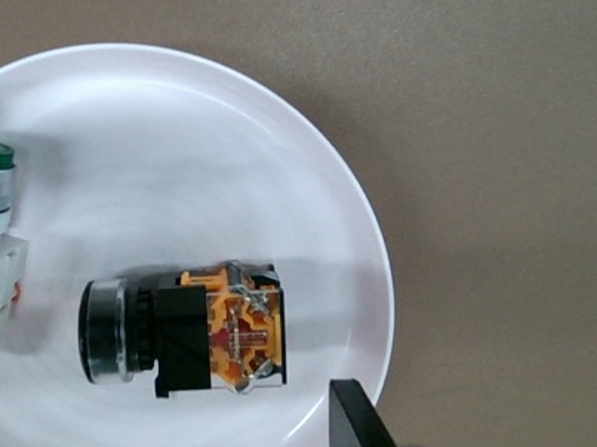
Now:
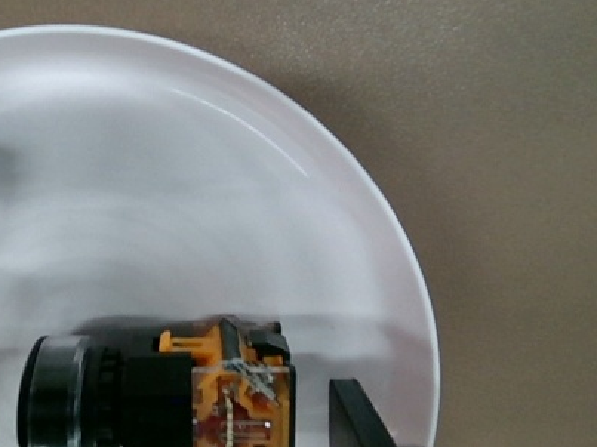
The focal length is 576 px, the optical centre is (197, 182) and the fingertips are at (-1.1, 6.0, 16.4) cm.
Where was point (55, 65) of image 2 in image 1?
[93, 75]
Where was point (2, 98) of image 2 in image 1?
[53, 101]
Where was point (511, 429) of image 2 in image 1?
[457, 342]
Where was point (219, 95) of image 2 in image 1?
[218, 91]
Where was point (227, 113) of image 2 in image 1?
[225, 104]
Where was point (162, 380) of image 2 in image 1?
[184, 304]
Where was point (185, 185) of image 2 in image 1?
[196, 162]
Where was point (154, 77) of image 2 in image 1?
[169, 80]
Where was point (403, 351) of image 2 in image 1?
[366, 281]
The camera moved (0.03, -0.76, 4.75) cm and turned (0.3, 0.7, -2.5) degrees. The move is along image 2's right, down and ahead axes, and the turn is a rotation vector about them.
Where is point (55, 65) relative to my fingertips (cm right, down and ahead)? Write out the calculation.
Same point in image 1: (93, 75)
Lens distortion: small
Without the rotation = (93, 75) rotated by (-0.3, -0.7, 2.5) degrees = (91, 73)
Parallax in x = 91 − 55 = 36 px
Pixels from centre = 91 − 197 = -106 px
Depth = (focal length × move right − pixels from centre × move ahead) ÷ parallax = (576 × 0.03 − (-106) × 4.75) ÷ 36 = (17.28 − (-503.5)) ÷ 36 = 520.78 ÷ 36 = 14.5 cm
Right of the camera = (x − centre x) × depth ÷ focal length = (55 − 197) × 14.5 ÷ 576 = -3.6 cm
Down from the camera = (y − centre y) × depth ÷ focal length = (65 − 182) × 14.5 ÷ 576 = -2.9 cm
From the fingertips = (right, down, depth) − fingertips = (-3.6, -2.9, 14.5) − (-1.1, 6.0, 16.4) = (-2.5, -8.9, -1.9) cm
Is that point where the fingertips would close? no
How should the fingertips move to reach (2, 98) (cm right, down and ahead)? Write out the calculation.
Same point in image 1: (53, 101)
Lens distortion: small
Without the rotation = (53, 101) rotated by (-0.3, -0.7, 2.5) degrees = (49, 97)
Parallax in x = 49 − 2 = 47 px
Pixels from centre = 49 − 197 = -148 px
Depth = (focal length × move right − pixels from centre × move ahead) ÷ parallax = (576 × 0.03 − (-148) × 4.75) ÷ 47 = (17.28 − (-703)) ÷ 47 = 720.28 ÷ 47 = 15.3 cm
Right of the camera = (x − centre x) × depth ÷ focal length = (2 − 197) × 15.3 ÷ 576 = -5.2 cm
Down from the camera = (y − centre y) × depth ÷ focal length = (98 − 182) × 15.3 ÷ 576 = -2.2 cm
From the fingertips = (right, down, depth) − fingertips = (-5.2, -2.2, 15.3) − (-1.1, 6.0, 16.4) = (-4.1, -8.2, -1.1) cm
Is that point where the fingertips would close? no
